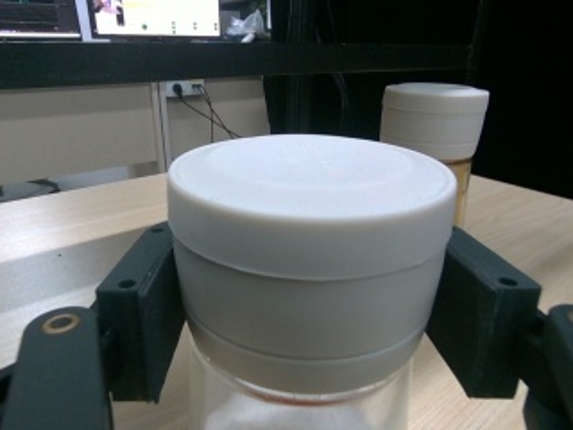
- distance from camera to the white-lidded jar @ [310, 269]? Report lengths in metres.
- 0.057 metres
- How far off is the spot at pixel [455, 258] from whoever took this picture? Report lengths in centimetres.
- 8.1 centimetres
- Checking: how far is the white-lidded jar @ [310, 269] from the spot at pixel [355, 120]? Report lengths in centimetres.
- 122.1 centimetres
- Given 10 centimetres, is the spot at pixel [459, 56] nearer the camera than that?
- no
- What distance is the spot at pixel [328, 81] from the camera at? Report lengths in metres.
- 1.255 metres
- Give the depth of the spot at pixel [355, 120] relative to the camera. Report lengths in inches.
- 48.1 inches
